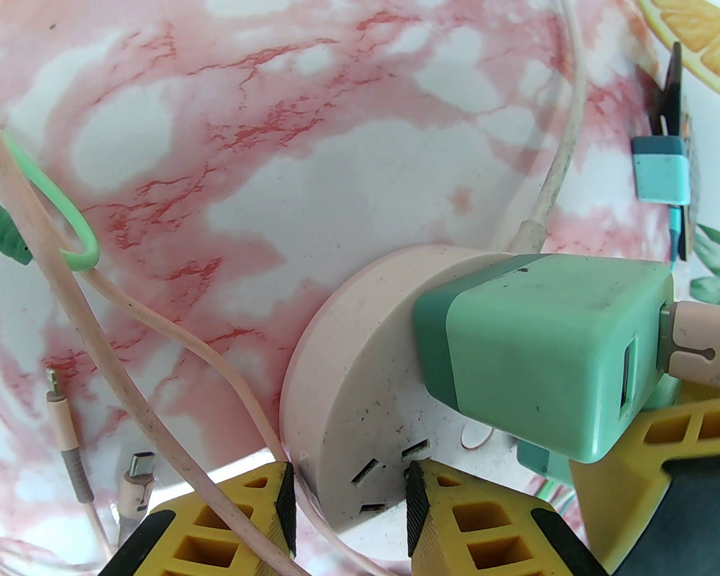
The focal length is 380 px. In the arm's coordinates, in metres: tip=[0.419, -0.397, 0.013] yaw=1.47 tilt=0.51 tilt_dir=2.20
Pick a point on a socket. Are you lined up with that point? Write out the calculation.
Socket: pixel (358, 413)
Going straight down, the gripper lands at: (329, 464)
Gap right in the image ≈ 0.002 m
Gap up in the image ≈ 0.020 m
Image right, in the arm's axes = (cos(yaw), sin(yaw)) = (cos(1.47), sin(1.47)) = (0.101, 0.995)
Image up, in the arm's axes = (-sin(yaw), cos(yaw)) = (-0.995, 0.101)
Move = gap right × image right + gap up × image up = 0.002 × (0.101, 0.995) + 0.020 × (-0.995, 0.101) = (-0.020, 0.004) m
Target = tip + move = (0.419, -0.397) + (-0.020, 0.004) = (0.399, -0.393) m
Length of the move = √((-0.020)² + 0.004²) = 0.02040 m
Lined up (within 0.02 m)? 0.02040 ≥ 0.02, so no
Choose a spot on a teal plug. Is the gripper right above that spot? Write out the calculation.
Teal plug: pixel (541, 346)
Going straight down, the gripper lands at: (329, 464)
Gap right in the image ≈ 0.016 m
Gap up in the image ≈ 0.043 m
Image right, in the arm's axes = (cos(yaw), sin(yaw)) = (cos(1.47), sin(1.47)) = (0.101, 0.995)
Image up, in the arm's axes = (-sin(yaw), cos(yaw)) = (-0.995, 0.101)
Move = gap right × image right + gap up × image up = 0.016 × (0.101, 0.995) + 0.043 × (-0.995, 0.101) = (-0.041, 0.020) m
Target = tip + move = (0.419, -0.397) + (-0.041, 0.020) = (0.378, -0.377) m
Length of the move = √((-0.041)² + 0.020²) = 0.046 m
Lined up (within 0.02 m)? 0.046 ≥ 0.02, so no
